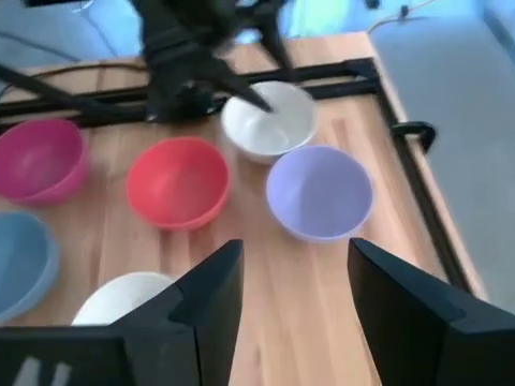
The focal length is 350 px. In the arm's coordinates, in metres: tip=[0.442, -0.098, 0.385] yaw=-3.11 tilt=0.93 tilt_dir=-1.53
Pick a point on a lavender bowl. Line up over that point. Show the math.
Lavender bowl: pixel (320, 193)
Where the gripper would land: (281, 374)
Error right in the picture ≈ 0.065 m
Error up in the picture ≈ 0.252 m
Picture right, in the arm's axes = (cos(yaw), sin(yaw)) = (cos(-3.11), sin(-3.11)) = (-1.000, -0.032)
Picture up, in the arm's axes = (-sin(yaw), cos(yaw)) = (0.032, -1.000)
Move = error right × picture right + error up × picture up = 0.065 × (-1.000, -0.032) + 0.252 × (0.032, -1.000) = (-0.057, -0.254) m
Goal = tip + move = (0.442, -0.098) + (-0.057, -0.254) = (0.385, -0.352) m
Length of the move = √((-0.057)² + (-0.254)²) = 0.260 m
Lined up before the move (within 0.02 m)? 0.260 ≥ 0.02, so no
